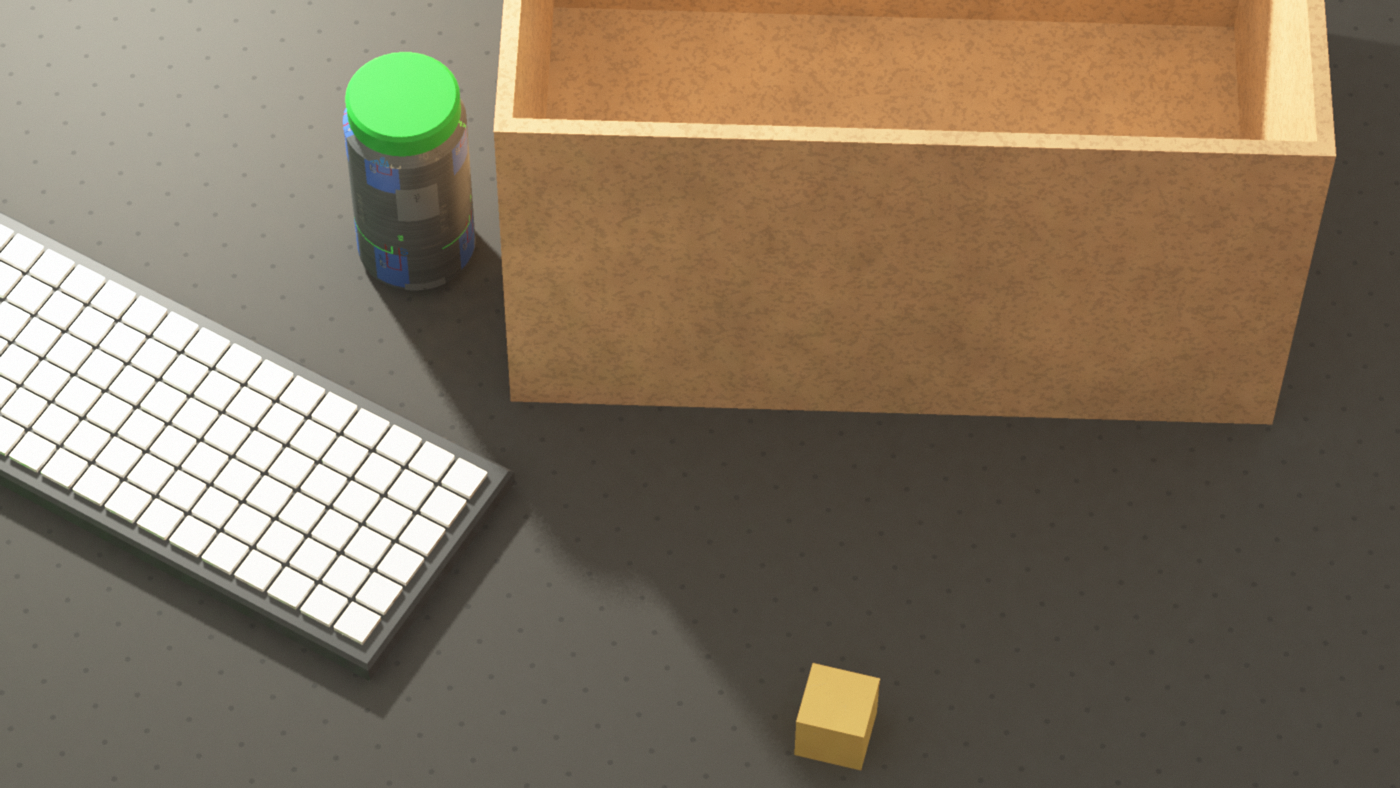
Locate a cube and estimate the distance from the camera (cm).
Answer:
(836, 716), 177.5 cm

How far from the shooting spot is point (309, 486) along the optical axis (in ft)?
6.106

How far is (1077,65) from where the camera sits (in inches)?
79.82

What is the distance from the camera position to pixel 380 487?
186.1cm

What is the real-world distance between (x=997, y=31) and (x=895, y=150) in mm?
329

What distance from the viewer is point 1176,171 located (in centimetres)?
173.5

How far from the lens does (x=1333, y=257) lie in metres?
1.962

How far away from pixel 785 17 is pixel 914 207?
307mm

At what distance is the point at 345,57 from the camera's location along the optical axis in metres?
2.031

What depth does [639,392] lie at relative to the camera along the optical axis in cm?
190.0

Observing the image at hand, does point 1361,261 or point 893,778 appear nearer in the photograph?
point 893,778

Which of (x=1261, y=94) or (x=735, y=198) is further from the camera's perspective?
(x=1261, y=94)

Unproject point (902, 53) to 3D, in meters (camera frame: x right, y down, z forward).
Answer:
(0.108, -0.181, 2.031)

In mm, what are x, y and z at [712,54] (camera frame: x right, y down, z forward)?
(7, -180, 2030)

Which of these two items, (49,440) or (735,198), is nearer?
(735,198)

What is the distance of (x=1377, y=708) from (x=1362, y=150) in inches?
13.15

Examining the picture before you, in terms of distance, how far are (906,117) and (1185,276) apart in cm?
25.4

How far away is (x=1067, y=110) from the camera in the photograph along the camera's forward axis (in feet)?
6.597
